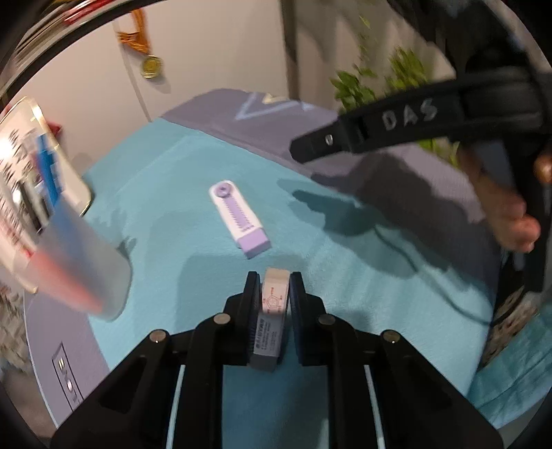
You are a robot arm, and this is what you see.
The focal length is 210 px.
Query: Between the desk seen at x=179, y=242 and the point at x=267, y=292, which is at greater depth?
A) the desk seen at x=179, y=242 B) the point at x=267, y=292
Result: A) the desk seen at x=179, y=242
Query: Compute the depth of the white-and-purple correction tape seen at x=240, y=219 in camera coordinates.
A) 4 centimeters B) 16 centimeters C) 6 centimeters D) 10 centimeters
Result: B) 16 centimeters
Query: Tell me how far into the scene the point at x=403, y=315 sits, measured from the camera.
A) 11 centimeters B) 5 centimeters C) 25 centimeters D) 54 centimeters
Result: A) 11 centimeters
